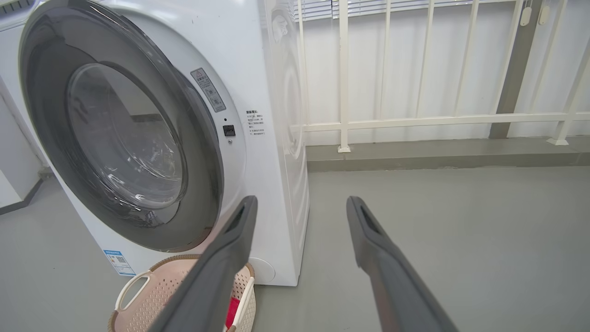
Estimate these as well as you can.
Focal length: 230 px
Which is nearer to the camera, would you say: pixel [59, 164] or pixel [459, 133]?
pixel [59, 164]
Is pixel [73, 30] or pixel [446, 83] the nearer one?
pixel [73, 30]
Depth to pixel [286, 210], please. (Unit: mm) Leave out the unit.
503
